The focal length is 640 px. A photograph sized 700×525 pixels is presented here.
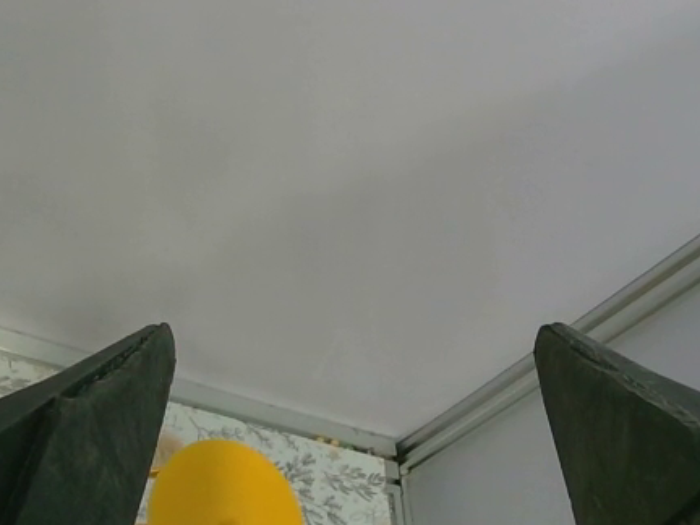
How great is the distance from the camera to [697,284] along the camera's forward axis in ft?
1.843

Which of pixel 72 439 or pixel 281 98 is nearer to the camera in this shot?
pixel 72 439

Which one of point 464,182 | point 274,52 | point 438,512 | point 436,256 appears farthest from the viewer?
point 438,512

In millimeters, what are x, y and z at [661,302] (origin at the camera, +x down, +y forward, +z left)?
(36, 577, -287)

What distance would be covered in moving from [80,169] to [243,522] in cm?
29.1

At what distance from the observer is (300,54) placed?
39.9 cm

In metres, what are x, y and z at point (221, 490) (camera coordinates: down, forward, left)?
(0.100, 0.280, 0.056)

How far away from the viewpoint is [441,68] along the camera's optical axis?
41.4cm

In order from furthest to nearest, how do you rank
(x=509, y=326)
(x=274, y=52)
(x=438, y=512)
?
(x=438, y=512) > (x=509, y=326) > (x=274, y=52)

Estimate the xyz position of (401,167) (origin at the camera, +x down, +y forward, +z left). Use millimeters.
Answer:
(-71, 473, -38)

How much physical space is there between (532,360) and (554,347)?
1.837 ft

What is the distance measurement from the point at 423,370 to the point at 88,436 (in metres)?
0.599

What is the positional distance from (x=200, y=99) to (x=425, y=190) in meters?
0.181

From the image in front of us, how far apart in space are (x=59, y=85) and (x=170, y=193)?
10.8 cm

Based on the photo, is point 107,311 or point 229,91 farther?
point 107,311

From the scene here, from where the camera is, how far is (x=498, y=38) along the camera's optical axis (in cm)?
40.1

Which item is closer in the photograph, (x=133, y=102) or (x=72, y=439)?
(x=72, y=439)

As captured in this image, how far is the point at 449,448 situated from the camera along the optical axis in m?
0.751

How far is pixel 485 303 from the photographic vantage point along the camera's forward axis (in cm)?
60.4

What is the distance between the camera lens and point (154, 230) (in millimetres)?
502

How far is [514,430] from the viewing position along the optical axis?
68.1 centimetres

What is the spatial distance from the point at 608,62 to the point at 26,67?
0.375m

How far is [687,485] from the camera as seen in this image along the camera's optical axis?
80mm
